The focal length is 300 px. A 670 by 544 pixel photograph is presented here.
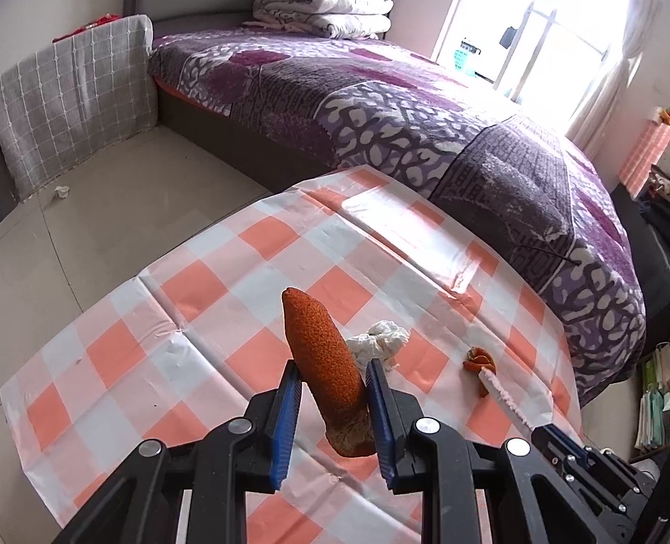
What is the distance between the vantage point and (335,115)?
547 millimetres

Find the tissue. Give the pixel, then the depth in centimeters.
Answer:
[382,339], 27.1 centimeters

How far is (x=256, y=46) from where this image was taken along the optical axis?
2.606 ft

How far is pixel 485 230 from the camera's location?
474 mm

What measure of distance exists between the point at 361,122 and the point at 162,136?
0.870m

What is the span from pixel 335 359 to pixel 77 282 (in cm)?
74.5

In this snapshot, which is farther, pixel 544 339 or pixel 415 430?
pixel 544 339

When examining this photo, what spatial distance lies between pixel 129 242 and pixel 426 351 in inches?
28.22

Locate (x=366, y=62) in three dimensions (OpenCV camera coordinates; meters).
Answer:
(0.109, -0.724, 0.850)

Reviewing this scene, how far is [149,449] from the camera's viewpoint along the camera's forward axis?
57mm

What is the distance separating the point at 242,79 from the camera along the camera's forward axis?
626 mm

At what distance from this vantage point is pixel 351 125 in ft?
1.773

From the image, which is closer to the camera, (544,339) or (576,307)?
(544,339)

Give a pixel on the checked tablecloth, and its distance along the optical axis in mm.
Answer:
[203,315], 281 mm

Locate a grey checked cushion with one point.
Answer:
(72, 110)

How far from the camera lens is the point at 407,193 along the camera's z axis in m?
0.496

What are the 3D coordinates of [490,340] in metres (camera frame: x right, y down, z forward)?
(0.191, 0.081, 0.328)

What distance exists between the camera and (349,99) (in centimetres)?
54.1

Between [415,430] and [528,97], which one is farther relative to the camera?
[528,97]

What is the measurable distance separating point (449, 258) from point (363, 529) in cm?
35.0

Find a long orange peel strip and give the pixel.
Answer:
(323, 359)
